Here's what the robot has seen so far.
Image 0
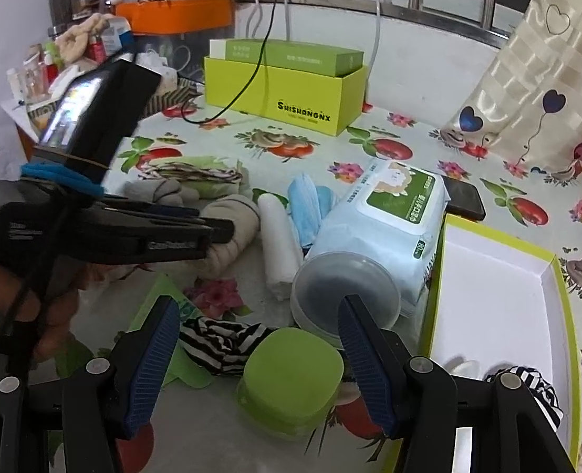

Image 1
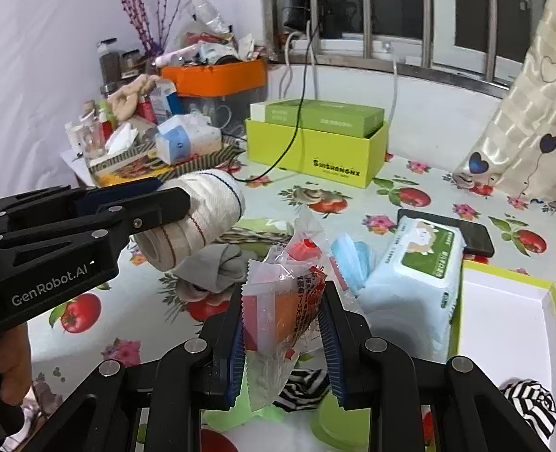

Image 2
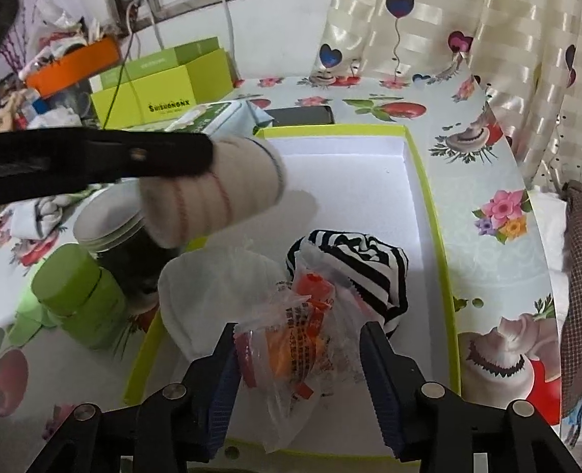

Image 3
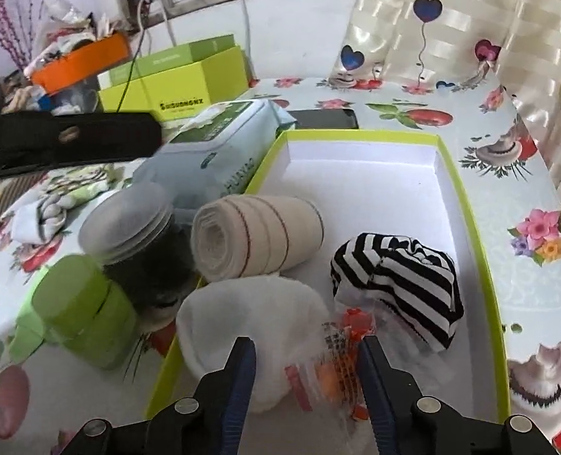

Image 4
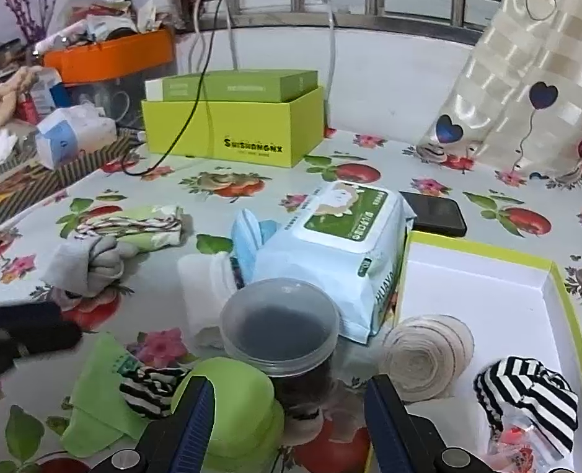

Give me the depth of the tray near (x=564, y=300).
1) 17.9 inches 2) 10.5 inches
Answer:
2) 10.5 inches
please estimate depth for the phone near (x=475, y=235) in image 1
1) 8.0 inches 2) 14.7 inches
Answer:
2) 14.7 inches
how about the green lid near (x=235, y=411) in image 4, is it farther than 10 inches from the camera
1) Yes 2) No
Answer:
2) No
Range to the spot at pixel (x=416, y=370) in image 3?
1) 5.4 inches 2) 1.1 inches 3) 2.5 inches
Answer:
1) 5.4 inches
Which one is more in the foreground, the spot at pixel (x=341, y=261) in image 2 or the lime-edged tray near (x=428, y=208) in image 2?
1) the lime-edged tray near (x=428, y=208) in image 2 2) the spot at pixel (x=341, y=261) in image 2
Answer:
2) the spot at pixel (x=341, y=261) in image 2
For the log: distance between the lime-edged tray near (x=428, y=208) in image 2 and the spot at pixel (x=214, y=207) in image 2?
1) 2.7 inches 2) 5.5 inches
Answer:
2) 5.5 inches
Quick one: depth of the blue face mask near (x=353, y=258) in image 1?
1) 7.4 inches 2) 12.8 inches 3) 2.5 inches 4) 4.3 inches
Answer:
2) 12.8 inches
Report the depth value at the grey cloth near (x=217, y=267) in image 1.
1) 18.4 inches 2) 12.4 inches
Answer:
2) 12.4 inches
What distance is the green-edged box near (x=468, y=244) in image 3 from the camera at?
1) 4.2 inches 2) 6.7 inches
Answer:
2) 6.7 inches
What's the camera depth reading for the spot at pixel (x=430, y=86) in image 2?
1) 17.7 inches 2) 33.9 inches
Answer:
1) 17.7 inches
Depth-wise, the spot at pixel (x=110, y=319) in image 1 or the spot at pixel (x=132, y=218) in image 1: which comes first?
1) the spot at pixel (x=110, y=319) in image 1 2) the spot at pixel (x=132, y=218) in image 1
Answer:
2) the spot at pixel (x=132, y=218) in image 1
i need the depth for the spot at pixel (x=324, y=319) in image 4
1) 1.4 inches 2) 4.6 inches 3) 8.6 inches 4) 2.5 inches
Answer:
3) 8.6 inches
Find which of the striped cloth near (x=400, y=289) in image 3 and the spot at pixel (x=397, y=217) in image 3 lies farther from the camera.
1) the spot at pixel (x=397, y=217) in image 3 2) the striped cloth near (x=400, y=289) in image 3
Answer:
1) the spot at pixel (x=397, y=217) in image 3
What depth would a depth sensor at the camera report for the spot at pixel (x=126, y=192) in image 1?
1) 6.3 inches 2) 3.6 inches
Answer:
1) 6.3 inches
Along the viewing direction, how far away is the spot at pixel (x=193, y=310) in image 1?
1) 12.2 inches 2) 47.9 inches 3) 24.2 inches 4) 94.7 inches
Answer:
1) 12.2 inches
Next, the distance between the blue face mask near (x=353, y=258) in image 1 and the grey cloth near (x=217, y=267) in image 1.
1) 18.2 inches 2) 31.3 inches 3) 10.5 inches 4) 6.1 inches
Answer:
4) 6.1 inches
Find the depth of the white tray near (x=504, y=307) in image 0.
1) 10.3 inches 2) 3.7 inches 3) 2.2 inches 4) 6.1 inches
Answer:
1) 10.3 inches
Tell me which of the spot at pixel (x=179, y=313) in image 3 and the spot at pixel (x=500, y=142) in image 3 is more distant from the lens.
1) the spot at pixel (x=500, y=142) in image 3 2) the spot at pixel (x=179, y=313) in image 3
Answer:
1) the spot at pixel (x=500, y=142) in image 3
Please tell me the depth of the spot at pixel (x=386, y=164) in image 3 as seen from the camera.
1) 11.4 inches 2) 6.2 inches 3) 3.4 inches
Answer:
1) 11.4 inches
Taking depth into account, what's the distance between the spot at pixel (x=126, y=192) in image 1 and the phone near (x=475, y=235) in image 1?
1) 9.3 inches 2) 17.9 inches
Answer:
2) 17.9 inches
